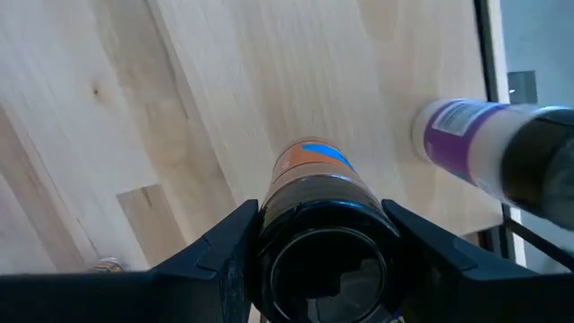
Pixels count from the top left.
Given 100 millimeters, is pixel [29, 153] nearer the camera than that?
no

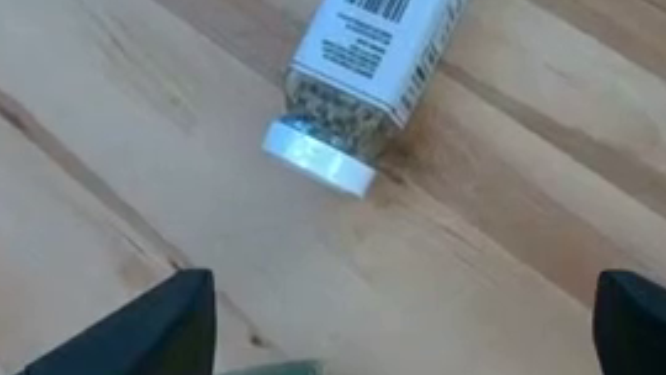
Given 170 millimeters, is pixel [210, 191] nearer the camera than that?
no

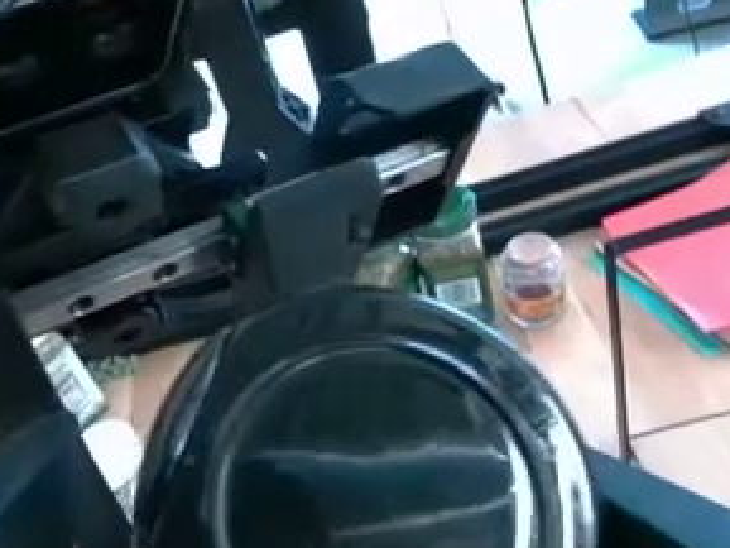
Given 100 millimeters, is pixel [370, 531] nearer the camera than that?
yes

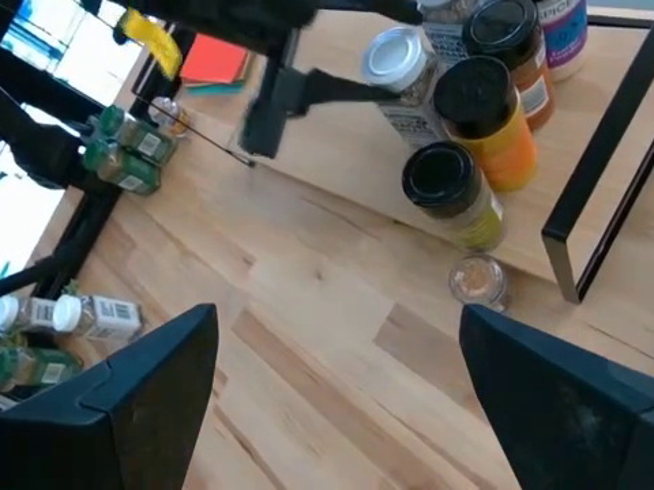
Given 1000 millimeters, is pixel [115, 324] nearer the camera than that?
yes

